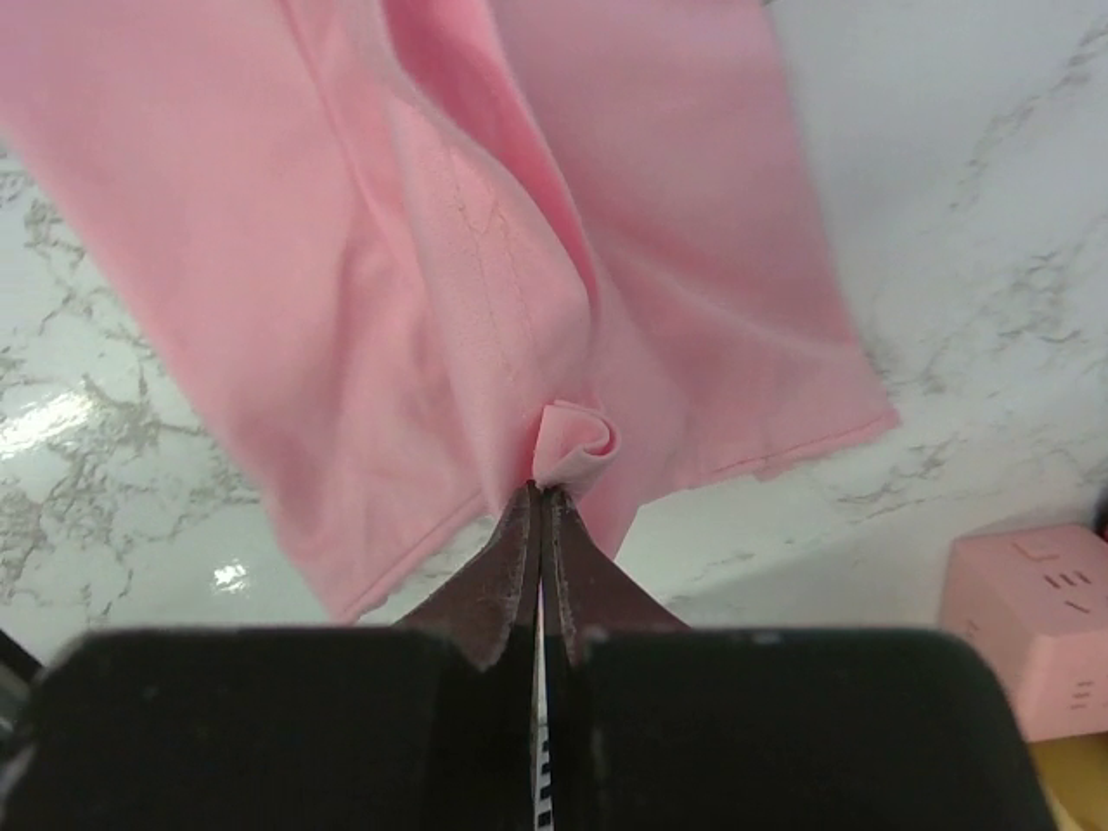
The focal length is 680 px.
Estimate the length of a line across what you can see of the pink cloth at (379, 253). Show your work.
Physical size ≈ 22.7 cm
Endpoints: (146, 328), (791, 121)
Apparent size = √((791 − 146)² + (328 − 121)²) = 677 px
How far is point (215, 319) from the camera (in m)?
0.234
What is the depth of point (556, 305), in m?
0.157
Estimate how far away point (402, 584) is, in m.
0.288
